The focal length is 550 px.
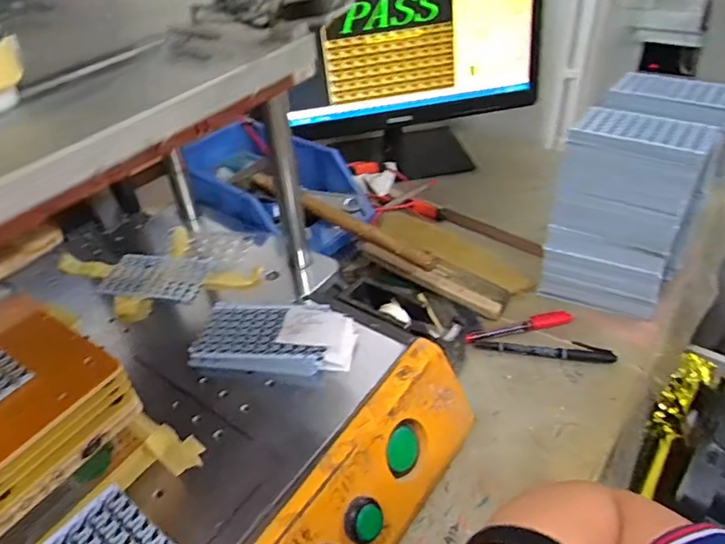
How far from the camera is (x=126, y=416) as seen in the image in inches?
15.47

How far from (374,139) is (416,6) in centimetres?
23.4

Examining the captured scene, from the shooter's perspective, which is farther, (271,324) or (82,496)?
(271,324)

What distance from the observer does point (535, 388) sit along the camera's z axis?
1.819ft

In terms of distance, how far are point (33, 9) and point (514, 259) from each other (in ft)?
1.880

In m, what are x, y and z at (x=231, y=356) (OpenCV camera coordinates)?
(-0.115, 0.074, 0.477)

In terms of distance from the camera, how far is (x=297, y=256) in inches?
22.92

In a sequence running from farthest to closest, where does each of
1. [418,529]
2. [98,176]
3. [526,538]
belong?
[418,529]
[526,538]
[98,176]

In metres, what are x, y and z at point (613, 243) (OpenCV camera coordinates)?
(0.255, -0.029, 0.569)

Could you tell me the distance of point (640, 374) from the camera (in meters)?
0.558

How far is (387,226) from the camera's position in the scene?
729 millimetres

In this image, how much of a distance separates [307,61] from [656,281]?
1.403 feet

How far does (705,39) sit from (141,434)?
3.839 feet

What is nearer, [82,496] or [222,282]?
[82,496]

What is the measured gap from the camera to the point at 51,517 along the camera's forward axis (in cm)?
38.0

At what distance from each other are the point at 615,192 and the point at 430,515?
0.346 metres

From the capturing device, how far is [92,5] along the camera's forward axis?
463 mm

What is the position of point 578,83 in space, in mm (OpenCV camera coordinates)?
(374, -327, 967)

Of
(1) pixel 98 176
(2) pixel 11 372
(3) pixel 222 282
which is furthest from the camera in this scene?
(3) pixel 222 282

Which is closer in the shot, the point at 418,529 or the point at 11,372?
the point at 11,372

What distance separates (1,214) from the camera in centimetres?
23.3

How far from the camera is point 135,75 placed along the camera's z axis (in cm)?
32.1

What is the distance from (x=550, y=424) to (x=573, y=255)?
188mm
